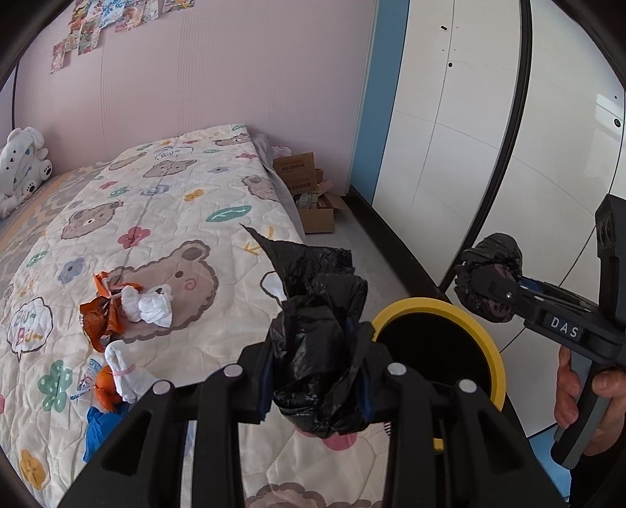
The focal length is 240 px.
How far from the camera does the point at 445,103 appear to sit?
2.342ft

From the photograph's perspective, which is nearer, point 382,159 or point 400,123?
point 400,123

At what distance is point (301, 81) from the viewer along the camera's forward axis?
1184 mm

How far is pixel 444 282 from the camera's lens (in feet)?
3.01

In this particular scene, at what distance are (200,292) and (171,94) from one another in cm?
148.6

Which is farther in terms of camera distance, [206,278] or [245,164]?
[245,164]

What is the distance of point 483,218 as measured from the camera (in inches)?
26.87

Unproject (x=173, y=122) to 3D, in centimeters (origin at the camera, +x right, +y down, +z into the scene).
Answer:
(-89.6, -91.8, 114.8)

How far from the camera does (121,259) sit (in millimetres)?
362

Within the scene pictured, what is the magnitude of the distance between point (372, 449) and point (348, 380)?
0.19m

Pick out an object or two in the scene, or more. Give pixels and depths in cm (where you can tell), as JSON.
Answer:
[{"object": "white wardrobe wall", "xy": [489, 137], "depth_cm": 57.2}, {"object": "yellow-rimmed trash bin", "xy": [495, 352], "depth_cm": 32.3}, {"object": "bed", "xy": [164, 219], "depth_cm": 48.5}, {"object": "blue scrap", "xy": [104, 430]}, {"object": "tied white wad", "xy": [121, 369], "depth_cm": 16.9}, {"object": "crumpled black plastic bag", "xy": [319, 313]}]

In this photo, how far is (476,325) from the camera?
36.8 centimetres

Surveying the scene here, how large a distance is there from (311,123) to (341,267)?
1.56m

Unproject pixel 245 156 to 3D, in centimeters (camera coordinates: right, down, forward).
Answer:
(-26.6, -43.1, 85.6)

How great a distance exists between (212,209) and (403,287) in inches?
40.94

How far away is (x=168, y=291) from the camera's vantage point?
319 millimetres

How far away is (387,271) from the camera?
130.9cm

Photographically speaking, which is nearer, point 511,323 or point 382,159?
point 511,323
